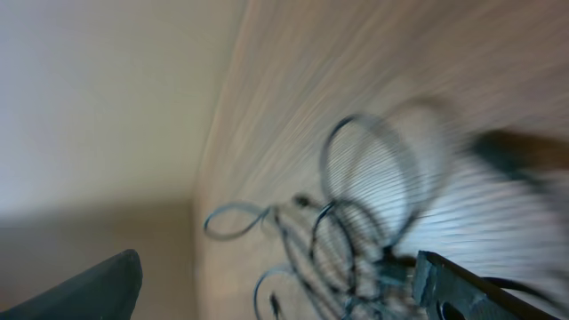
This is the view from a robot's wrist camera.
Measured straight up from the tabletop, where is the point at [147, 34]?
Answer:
Approximately 12cm
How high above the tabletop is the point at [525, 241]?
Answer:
Approximately 0cm
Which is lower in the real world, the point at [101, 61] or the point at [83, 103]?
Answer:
The point at [101, 61]
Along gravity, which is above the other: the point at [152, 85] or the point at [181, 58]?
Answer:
The point at [152, 85]
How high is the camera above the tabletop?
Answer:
Approximately 12cm
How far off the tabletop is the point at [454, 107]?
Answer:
Approximately 0cm
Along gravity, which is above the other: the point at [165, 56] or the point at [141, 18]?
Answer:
The point at [141, 18]
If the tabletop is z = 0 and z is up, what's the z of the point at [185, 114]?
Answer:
Approximately 5cm
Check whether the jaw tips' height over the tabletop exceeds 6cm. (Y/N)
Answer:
Y
